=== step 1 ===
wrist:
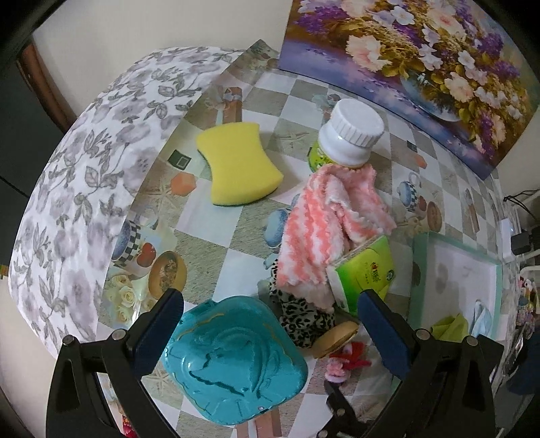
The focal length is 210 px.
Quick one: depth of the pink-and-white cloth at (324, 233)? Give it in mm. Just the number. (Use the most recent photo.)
174

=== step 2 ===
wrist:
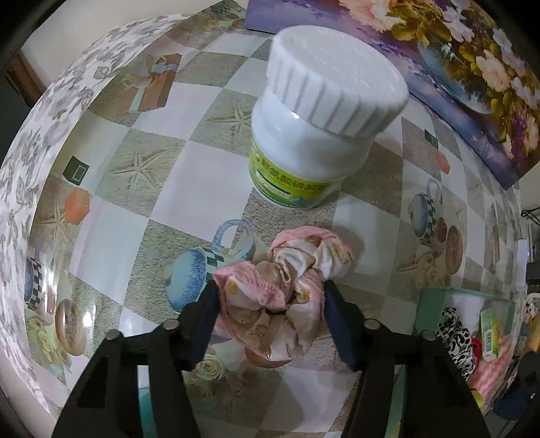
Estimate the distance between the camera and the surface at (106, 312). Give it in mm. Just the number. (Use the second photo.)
109

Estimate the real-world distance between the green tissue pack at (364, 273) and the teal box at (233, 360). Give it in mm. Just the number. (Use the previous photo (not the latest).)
124

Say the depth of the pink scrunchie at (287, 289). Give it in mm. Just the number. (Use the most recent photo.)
108

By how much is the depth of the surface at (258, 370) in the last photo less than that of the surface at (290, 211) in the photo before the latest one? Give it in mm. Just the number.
111

